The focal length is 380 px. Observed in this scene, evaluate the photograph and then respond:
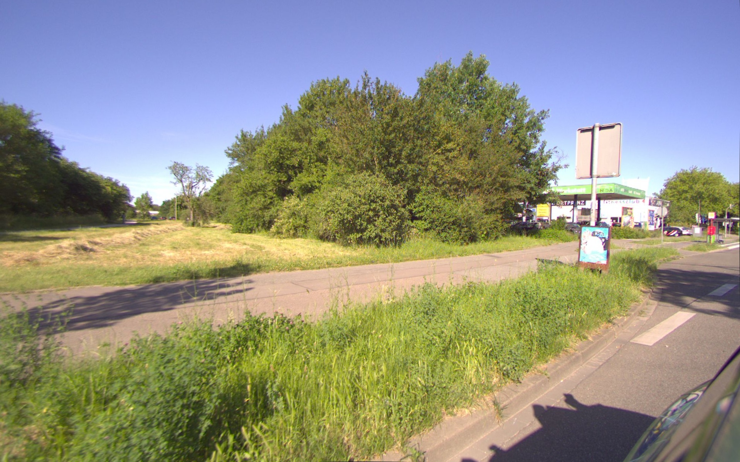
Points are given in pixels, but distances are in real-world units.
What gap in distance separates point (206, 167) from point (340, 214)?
39491mm

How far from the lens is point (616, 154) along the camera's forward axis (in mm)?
9273

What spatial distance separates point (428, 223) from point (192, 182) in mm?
38404

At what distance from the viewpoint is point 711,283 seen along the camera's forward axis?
10.4m

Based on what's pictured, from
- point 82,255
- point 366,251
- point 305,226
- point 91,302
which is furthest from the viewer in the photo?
point 305,226

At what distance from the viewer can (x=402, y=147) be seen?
16575 millimetres

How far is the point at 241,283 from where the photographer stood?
7496 millimetres

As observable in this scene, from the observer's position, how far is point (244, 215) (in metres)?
28.2

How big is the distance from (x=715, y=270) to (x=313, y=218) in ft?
51.7

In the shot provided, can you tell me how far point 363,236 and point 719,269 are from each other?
43.9 feet

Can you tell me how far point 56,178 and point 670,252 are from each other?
49.7m

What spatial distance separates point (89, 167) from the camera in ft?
177

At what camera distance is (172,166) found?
45.4 metres

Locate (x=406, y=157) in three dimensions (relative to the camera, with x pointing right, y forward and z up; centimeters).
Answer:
(188, 1753, 306)

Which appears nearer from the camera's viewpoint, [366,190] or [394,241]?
[366,190]

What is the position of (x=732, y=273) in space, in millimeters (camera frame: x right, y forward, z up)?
(12790, 13317, -1564)

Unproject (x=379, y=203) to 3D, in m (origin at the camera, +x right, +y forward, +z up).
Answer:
(0.51, 13.81, 0.80)

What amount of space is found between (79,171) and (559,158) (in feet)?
176

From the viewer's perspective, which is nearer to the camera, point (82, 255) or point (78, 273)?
point (78, 273)

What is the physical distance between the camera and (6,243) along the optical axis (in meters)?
14.9

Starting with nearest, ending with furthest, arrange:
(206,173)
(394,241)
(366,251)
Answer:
1. (366,251)
2. (394,241)
3. (206,173)

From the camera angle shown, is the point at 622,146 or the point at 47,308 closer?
the point at 47,308

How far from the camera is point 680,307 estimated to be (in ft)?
24.0
